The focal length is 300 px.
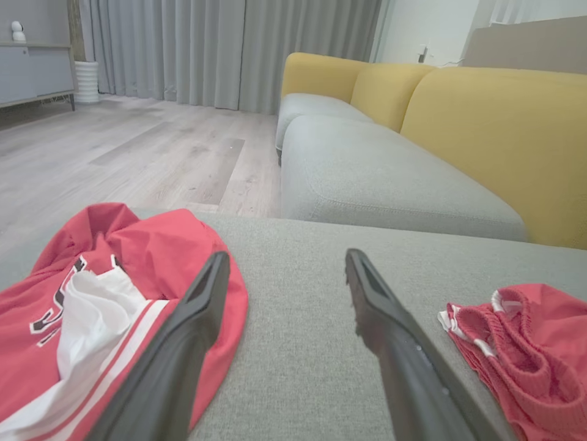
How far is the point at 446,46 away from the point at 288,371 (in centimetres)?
222.3

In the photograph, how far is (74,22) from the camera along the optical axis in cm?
257.1

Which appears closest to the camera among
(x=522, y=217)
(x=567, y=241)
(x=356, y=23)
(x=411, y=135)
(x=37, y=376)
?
(x=37, y=376)

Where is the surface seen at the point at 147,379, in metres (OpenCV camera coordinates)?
(-0.030, 0.033, 0.059)

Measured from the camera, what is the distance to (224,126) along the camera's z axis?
2688mm

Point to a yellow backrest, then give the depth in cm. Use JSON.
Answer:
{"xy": [536, 141], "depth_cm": 78.4}

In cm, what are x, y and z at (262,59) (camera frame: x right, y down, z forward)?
(-35.2, -179.0, 337.9)

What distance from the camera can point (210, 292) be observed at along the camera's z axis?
0.084m

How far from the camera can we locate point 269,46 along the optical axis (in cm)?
332.4

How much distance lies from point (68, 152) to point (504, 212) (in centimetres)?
198.8

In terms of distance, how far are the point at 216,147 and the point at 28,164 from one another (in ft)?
3.384

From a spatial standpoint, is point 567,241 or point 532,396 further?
point 567,241

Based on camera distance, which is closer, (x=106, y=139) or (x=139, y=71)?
(x=106, y=139)

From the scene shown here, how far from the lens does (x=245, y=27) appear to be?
10.595ft

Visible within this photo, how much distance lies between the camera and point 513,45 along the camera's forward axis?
1332 mm

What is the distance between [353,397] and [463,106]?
48.08 inches

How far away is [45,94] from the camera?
2.090 m

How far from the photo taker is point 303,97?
2357 mm
